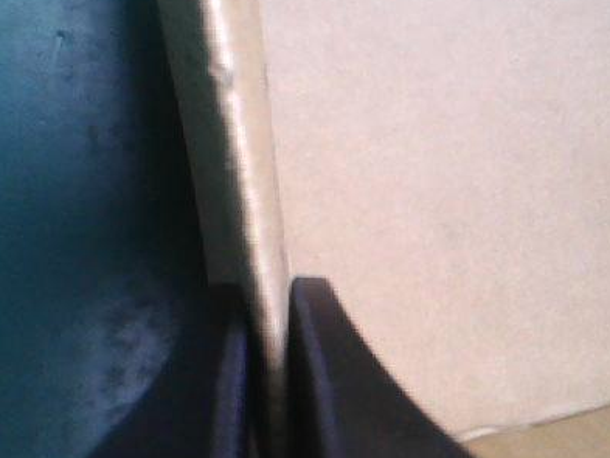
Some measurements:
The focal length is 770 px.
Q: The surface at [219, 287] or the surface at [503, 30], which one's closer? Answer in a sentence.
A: The nearer to the camera, of the surface at [503, 30] and the surface at [219, 287], is the surface at [219, 287].
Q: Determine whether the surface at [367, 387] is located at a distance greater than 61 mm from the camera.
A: yes
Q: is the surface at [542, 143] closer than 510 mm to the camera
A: yes
